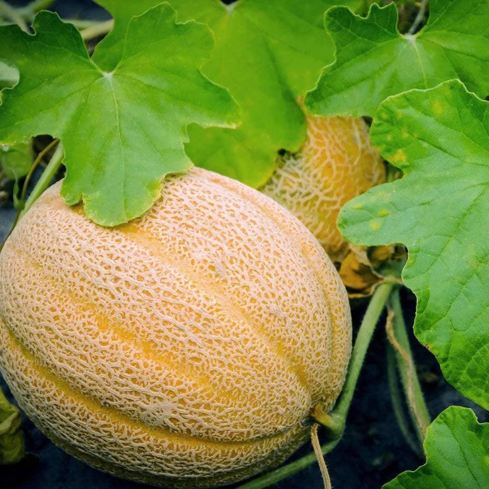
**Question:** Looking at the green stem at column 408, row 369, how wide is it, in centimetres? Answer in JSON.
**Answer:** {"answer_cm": 0.9}

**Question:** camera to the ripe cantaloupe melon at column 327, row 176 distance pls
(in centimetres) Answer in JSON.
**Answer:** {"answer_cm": 47.7}

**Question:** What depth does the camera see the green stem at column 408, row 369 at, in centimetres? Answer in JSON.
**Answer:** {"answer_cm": 47.1}

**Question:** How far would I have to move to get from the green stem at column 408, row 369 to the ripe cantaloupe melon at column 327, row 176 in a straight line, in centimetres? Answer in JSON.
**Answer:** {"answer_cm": 10.7}

